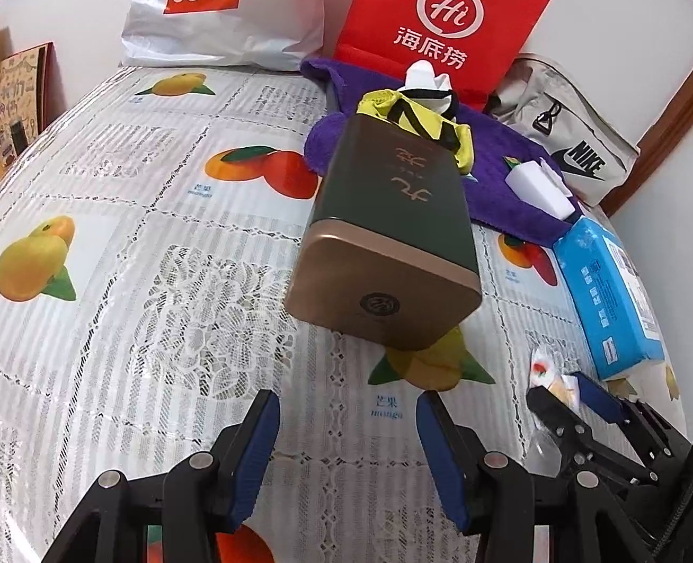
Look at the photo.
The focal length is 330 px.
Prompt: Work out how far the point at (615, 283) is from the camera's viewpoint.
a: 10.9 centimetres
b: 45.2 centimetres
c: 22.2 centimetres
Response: c: 22.2 centimetres

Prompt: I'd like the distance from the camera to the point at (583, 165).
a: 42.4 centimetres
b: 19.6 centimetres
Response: a: 42.4 centimetres

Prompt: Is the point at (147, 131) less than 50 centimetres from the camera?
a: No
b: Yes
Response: b: Yes

